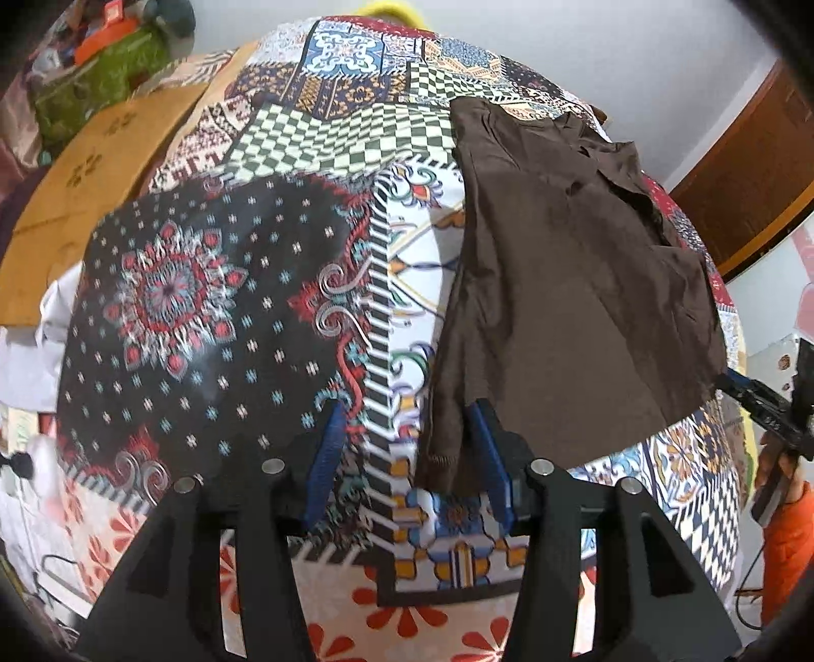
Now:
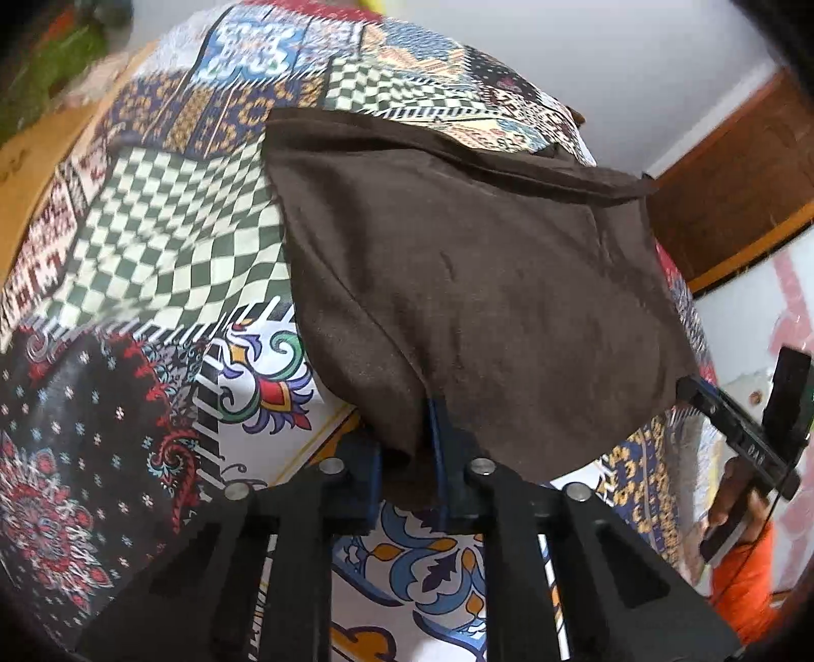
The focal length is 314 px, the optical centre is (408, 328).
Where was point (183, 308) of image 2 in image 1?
[348, 170]
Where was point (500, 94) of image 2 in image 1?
[531, 92]
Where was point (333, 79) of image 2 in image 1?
[413, 76]
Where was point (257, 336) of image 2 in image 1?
[411, 166]
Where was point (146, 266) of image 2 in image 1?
[303, 161]
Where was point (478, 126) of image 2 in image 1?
[516, 106]
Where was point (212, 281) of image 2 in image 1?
[367, 160]
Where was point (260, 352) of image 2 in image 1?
[412, 174]
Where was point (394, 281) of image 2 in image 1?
[481, 151]
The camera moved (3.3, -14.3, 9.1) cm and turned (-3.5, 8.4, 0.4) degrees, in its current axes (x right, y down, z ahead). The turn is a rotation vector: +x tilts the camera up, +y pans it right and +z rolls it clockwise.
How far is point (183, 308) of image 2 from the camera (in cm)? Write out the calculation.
In image 1: (348, 170)
Lens distortion: too large to triangulate
Depth ~ 13.9 cm
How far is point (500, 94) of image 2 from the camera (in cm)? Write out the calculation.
In image 1: (531, 92)
Lens distortion: too large to triangulate
Depth ~ 38.3 cm
